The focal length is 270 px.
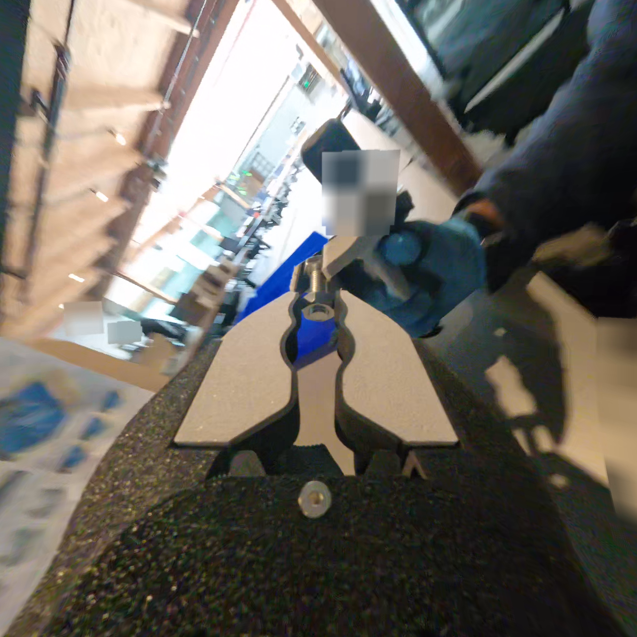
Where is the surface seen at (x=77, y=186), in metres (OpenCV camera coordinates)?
(-3.720, -2.038, 4.130)

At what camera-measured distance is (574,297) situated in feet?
0.679

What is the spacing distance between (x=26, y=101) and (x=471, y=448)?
4598 mm

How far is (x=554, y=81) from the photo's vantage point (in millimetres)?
948

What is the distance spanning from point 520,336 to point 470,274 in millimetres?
64

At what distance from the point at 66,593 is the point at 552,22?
1.912m

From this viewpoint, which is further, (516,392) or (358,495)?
(516,392)

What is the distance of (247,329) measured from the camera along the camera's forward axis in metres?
0.098

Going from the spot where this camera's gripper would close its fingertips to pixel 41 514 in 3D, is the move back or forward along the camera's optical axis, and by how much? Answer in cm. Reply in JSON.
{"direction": "forward", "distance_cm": 17.6}

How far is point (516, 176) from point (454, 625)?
0.314m

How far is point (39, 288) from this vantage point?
15.906 ft

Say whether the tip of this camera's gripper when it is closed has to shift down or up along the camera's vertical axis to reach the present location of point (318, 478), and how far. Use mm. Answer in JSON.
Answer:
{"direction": "down", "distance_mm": 43}

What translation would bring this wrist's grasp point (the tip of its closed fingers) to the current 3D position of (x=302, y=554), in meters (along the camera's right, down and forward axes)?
(-0.002, 0.049, -0.100)

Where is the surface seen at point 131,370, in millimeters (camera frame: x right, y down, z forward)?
(-328, 90, 468)

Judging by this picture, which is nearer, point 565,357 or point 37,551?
point 565,357

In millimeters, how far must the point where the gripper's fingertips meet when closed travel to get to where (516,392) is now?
173

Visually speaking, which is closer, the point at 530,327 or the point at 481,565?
the point at 481,565

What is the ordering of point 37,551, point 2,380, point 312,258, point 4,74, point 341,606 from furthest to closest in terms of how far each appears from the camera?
point 4,74 > point 2,380 > point 37,551 > point 312,258 > point 341,606

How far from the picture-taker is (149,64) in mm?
4353

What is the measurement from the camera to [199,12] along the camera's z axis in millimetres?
4015

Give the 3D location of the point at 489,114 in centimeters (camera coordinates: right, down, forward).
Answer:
(73.4, -87.1, 114.4)

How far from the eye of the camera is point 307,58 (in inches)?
186.69

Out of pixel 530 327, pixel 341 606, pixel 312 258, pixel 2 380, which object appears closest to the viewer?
pixel 341 606

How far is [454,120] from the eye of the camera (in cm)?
124.7

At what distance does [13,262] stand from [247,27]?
5.358 meters

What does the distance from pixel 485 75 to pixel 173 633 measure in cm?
174.0

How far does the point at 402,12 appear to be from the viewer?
1.114m
